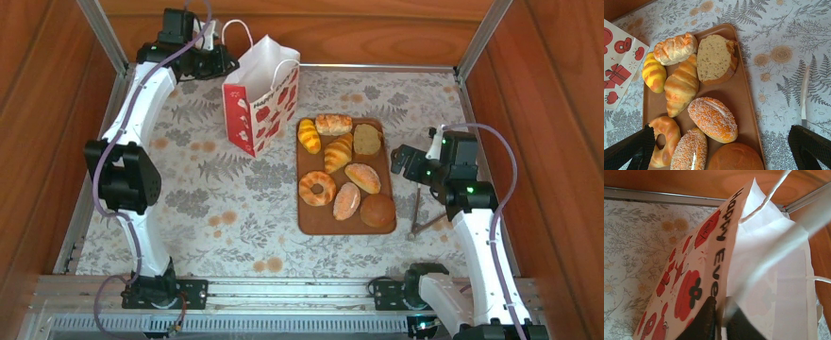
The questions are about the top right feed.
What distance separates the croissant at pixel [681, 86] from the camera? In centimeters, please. 29.2 cm.
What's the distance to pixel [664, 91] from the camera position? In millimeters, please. 364 mm.
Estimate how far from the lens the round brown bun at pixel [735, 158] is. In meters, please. 0.221 m.
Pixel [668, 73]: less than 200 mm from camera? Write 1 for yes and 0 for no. 0
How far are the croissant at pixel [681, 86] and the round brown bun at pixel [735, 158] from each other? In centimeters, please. 16.6 cm.
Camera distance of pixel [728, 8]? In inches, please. 14.6 in.
